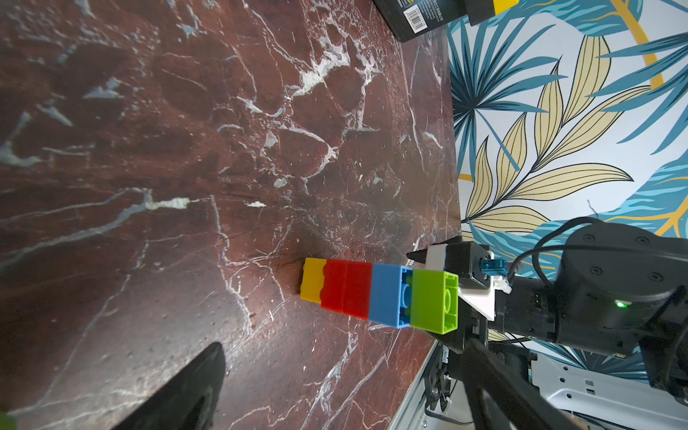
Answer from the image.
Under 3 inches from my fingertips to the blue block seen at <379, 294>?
yep
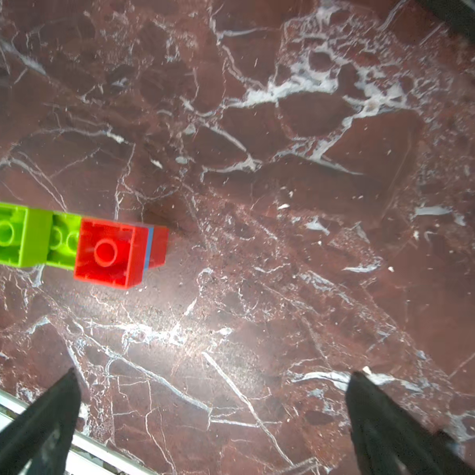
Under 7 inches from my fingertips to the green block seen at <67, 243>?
yep
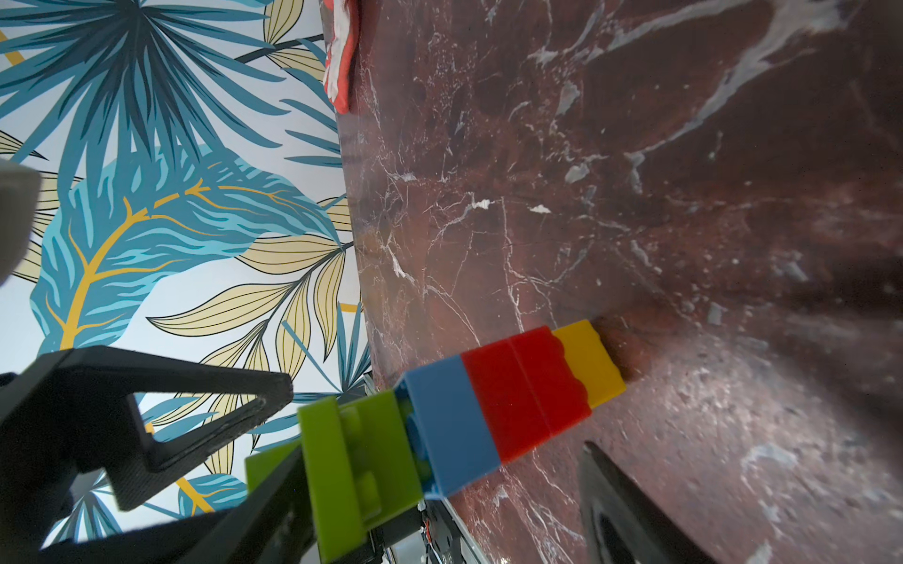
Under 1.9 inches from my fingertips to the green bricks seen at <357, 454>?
yep
